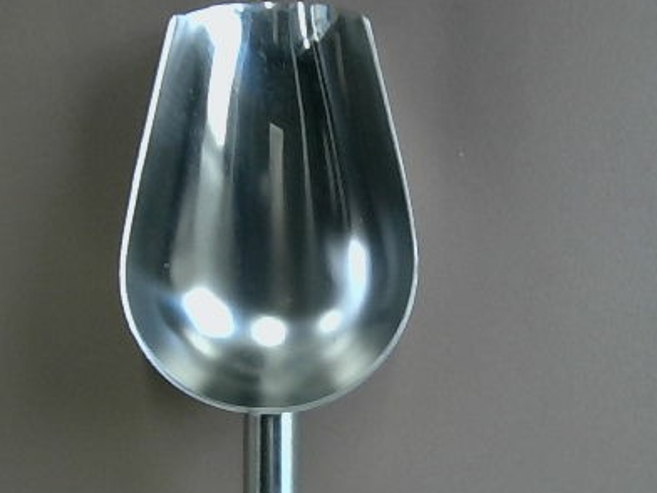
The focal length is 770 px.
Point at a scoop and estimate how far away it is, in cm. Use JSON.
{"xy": [270, 259], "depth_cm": 26.8}
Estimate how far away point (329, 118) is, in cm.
26.9
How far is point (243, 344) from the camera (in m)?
0.264
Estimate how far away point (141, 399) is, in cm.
29.4
